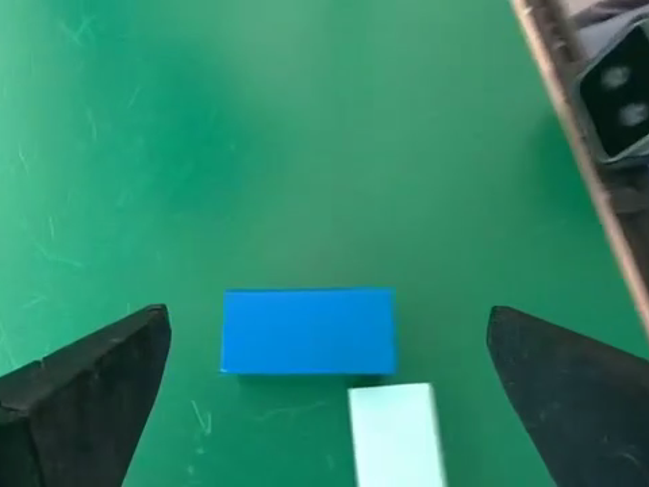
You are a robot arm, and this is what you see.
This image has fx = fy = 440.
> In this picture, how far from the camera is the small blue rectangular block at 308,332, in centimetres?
About 14.4 centimetres.
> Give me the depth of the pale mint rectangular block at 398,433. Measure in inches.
5.9 inches from the camera.
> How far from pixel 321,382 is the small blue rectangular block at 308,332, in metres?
Looks like 0.036 metres.
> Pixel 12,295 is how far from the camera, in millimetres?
Maybe 175 millimetres.
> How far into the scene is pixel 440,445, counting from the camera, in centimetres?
It's about 16.5 centimetres away.
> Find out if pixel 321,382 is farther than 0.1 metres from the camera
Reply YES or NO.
YES
